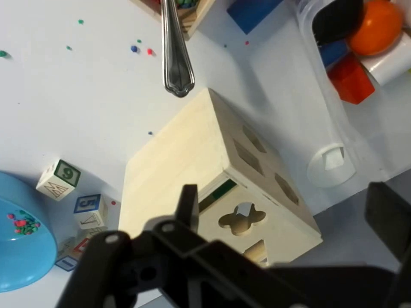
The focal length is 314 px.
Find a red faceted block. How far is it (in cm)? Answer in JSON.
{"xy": [351, 80], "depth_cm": 32.6}
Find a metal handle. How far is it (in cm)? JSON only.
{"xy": [178, 64], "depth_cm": 24.3}
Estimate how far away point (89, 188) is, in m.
0.400
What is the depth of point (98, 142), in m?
0.362
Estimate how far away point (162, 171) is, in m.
0.298
